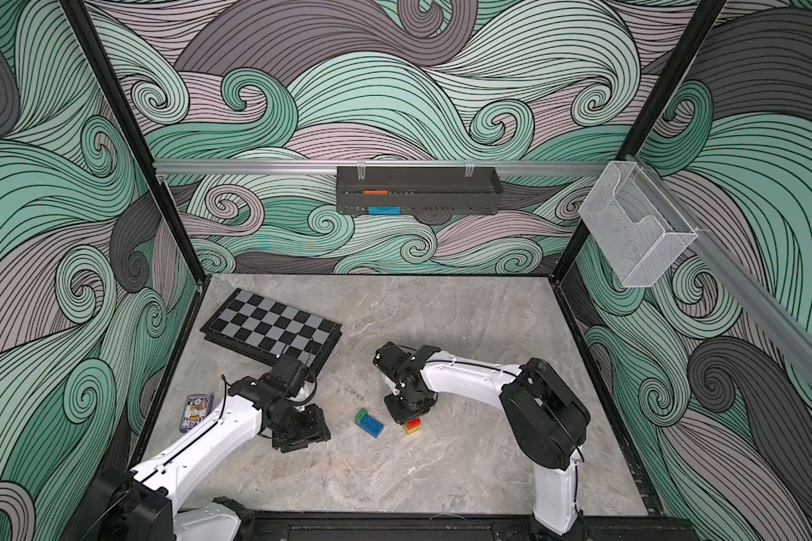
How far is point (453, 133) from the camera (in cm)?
92.4
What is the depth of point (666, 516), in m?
0.83
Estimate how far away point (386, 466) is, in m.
0.85
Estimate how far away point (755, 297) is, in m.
0.62
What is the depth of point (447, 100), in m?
0.86
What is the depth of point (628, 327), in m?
0.96
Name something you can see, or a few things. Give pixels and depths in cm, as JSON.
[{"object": "black grey chessboard", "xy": [279, 335], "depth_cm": 103.5}]
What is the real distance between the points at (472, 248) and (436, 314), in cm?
25.3
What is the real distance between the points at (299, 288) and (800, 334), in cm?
108.2
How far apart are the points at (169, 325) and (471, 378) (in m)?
0.90
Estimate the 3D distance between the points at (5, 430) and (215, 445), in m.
0.38
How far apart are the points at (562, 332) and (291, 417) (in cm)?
82.9
